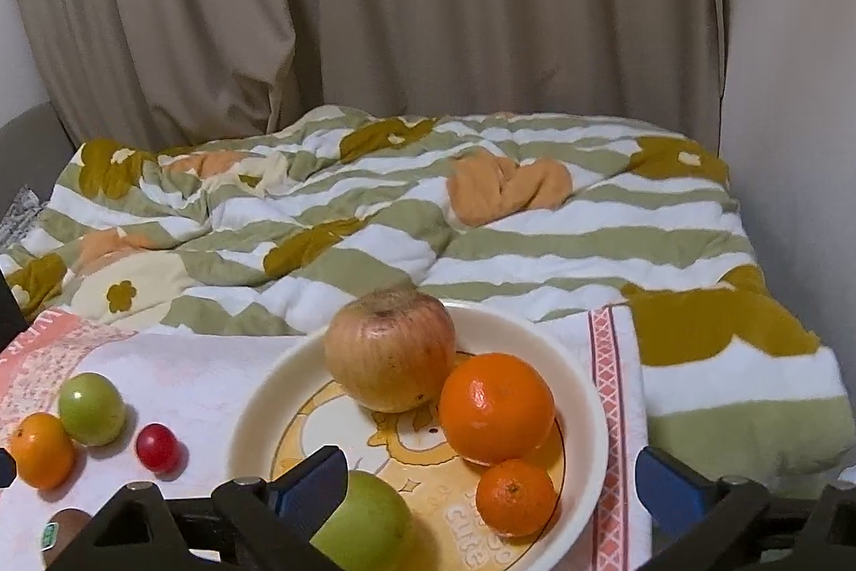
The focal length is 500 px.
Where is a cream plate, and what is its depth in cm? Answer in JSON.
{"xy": [586, 391], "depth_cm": 25.1}
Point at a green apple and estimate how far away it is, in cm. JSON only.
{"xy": [365, 525], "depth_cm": 18.7}
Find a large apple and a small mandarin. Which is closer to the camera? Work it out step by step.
Large apple: pixel (388, 352), depth ≈ 24.8 cm
Small mandarin: pixel (517, 498), depth ≈ 21.1 cm
Comparison: 21.1 < 24.8
Closer to the camera: small mandarin
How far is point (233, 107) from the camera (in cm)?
119.3
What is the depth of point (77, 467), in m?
0.27
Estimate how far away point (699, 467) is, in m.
0.39
